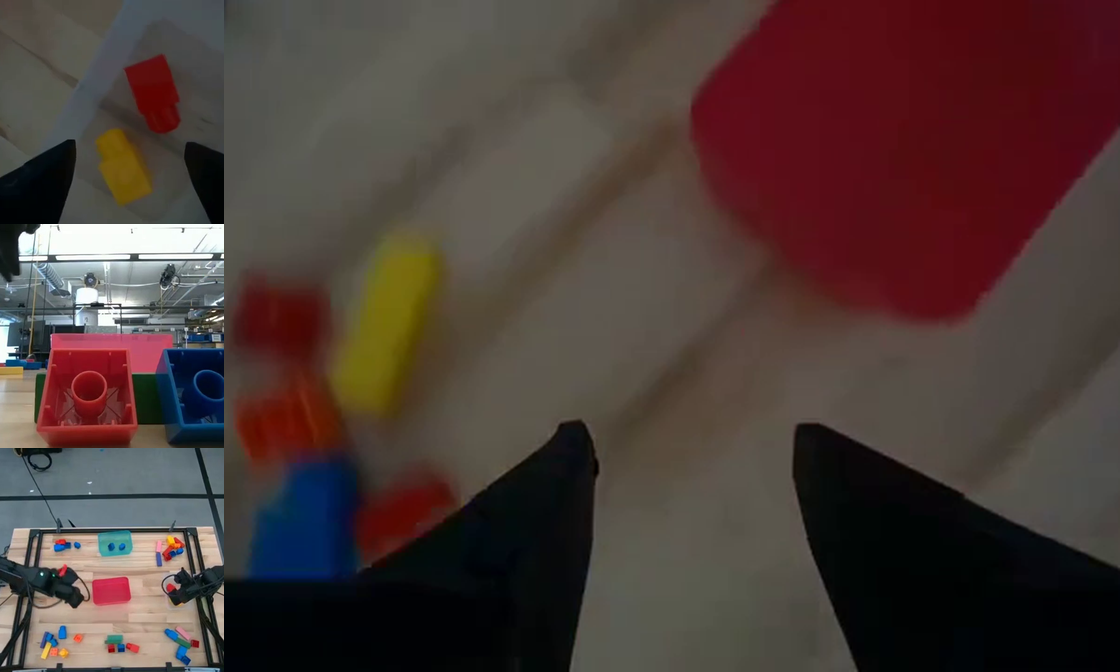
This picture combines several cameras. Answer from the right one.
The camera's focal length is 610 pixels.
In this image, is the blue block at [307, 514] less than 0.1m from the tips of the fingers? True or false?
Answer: False
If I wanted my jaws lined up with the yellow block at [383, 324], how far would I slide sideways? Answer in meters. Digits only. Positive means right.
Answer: -0.124
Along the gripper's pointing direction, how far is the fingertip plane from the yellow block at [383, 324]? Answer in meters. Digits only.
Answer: 0.152
